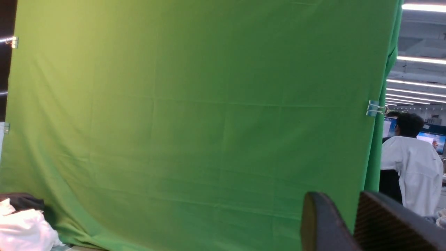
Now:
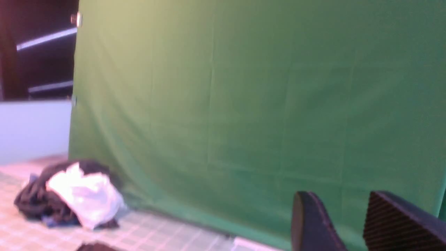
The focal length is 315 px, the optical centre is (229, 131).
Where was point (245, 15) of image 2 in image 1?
[186, 55]
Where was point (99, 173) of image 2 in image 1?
[32, 208]
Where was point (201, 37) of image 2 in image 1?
[143, 72]
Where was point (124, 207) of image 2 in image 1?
[58, 244]
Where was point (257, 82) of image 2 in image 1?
[197, 117]
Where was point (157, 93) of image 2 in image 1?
[97, 124]
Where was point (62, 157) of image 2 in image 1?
out of view
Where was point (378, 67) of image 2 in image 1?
[302, 109]
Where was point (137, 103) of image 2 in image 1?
[76, 133]
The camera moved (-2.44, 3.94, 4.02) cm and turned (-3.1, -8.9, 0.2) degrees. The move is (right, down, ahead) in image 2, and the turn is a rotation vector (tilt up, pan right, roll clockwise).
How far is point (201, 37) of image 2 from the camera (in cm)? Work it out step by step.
Match in image 1: (143, 72)
Lens distortion: small
Without the rotation = (143, 72) rotated by (3.1, 8.9, -0.2) degrees = (193, 56)
Disparity in y = 56 − 37 = 19 px
Pixels from centre = 56 − 131 = -75 px
Depth = (focal length × move down − pixels from centre × move ahead) / disparity = (315 × 3.94 − (-75) × 4.02) / 19 = (1241.1 − (-301.5)) / 19 = 1542.6 / 19 = 81.2 cm
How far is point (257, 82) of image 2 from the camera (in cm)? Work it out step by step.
Match in image 1: (197, 117)
Lens distortion: small
Without the rotation = (197, 117) rotated by (3.1, 8.9, -0.2) degrees = (246, 100)
Disparity in y = 100 − 82 = 18 px
Pixels from centre = 100 − 131 = -31 px
Depth = (focal length × move down − pixels from centre × move ahead) / disparity = (315 × 3.94 − (-31) × 4.02) / 18 = (1241.1 − (-124.62)) / 18 = 1365.72 / 18 = 75.9 cm
